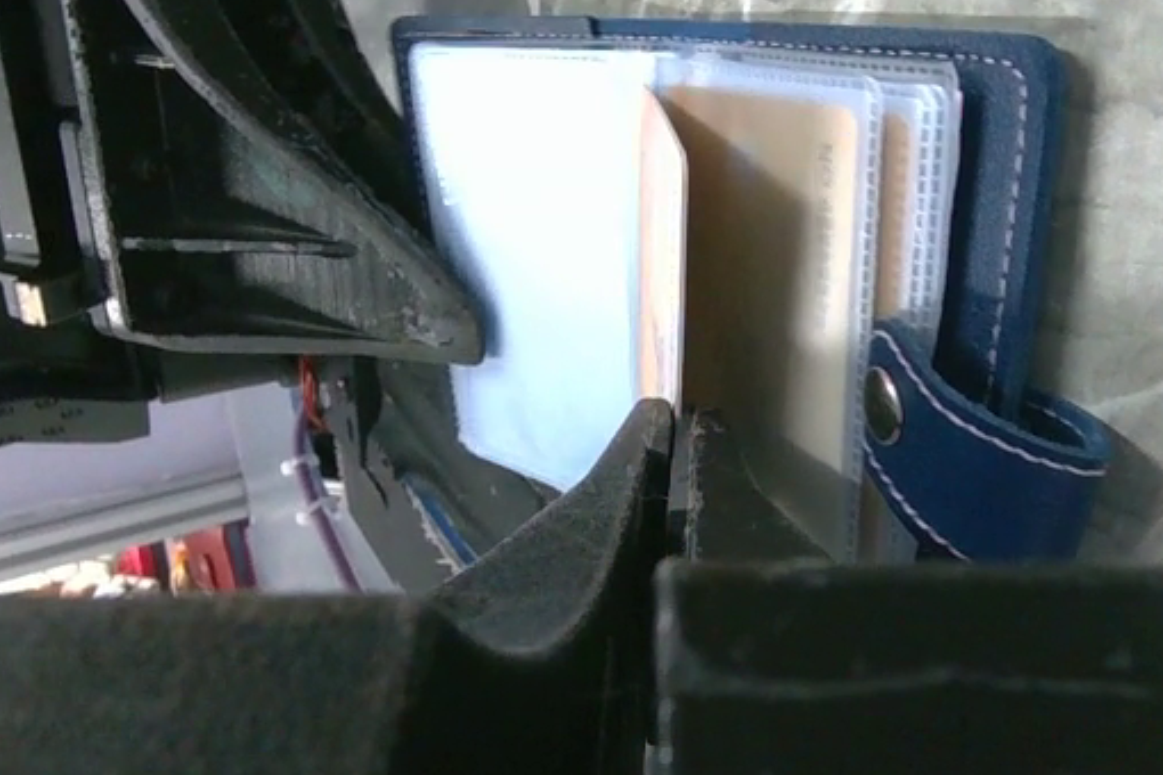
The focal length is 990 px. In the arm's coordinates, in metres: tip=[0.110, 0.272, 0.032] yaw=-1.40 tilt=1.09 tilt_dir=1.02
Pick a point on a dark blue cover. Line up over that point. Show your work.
Dark blue cover: pixel (990, 468)
Where the gripper would land: (750, 417)
Offset right in the picture ≈ 0.050 m
Offset up in the picture ≈ 0.009 m (measured in the arm's xy plane; from this camera angle, the point appears below the landing spot)
Picture right, in the arm's axes = (cos(yaw), sin(yaw)) = (cos(-1.40), sin(-1.40)) = (0.170, -0.985)
Picture up, in the arm's axes = (-sin(yaw), cos(yaw)) = (0.985, 0.170)
Move = offset right × picture right + offset up × picture up = 0.050 × (0.170, -0.985) + 0.009 × (0.985, 0.170) = (0.017, -0.048) m
New position = tip + move = (0.110, 0.272) + (0.017, -0.048) = (0.127, 0.224) m
Distance to move = √(0.017² + (-0.048)²) = 0.051 m
Lined up before the move (within 0.02 m)? 0.051 ≥ 0.02, so no
